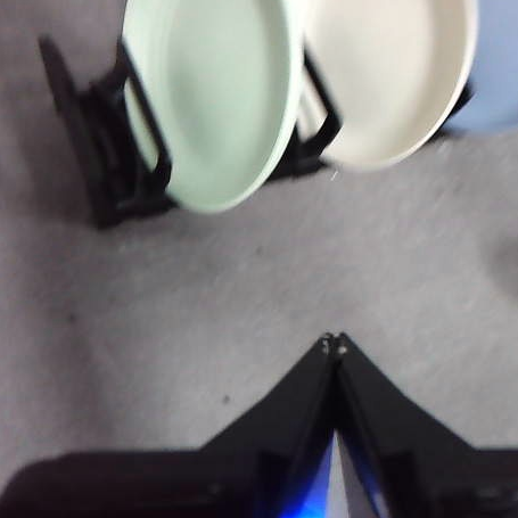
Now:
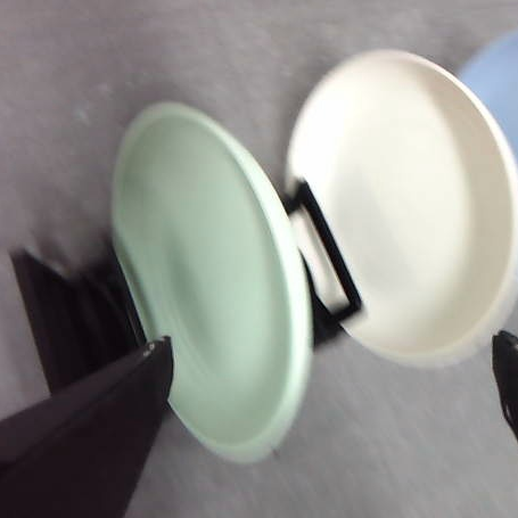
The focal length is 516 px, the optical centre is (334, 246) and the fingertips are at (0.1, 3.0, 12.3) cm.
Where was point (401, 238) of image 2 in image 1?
[374, 66]
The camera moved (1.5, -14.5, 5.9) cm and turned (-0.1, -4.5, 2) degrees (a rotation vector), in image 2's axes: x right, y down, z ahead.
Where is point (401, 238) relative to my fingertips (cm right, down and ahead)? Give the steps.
Same point in image 1: (374, 66)
Lens distortion: small
Without the rotation = (374, 66) rotated by (0.1, 4.5, -2) degrees = (409, 61)
Disparity in y = 61 - 238 = -177 px
Pixels from centre = 61 - 246 = -185 px
Depth = (focal length * move down - pixels from centre * move ahead) / disparity = (516 * (-14.5) - (-185) * 5.9) / (-177) = (-7482 - (-1091.5)) / (-177) = -6390.5 / (-177) = 36.1 cm
Right of the camera = (x - centre x) * depth / focal length = (401 - 334) * 36.1 / 516 = 4.7 cm
Down from the camera = (y - centre y) * depth / focal length = (238 - 246) * 36.1 / 516 = -0.6 cm
From the fingertips = (right, down, depth) - fingertips = (4.7, -0.6, 36.1) - (0.1, 3.0, 12.3) = (4.6, -3.6, 23.8) cm
Between the fingers? no
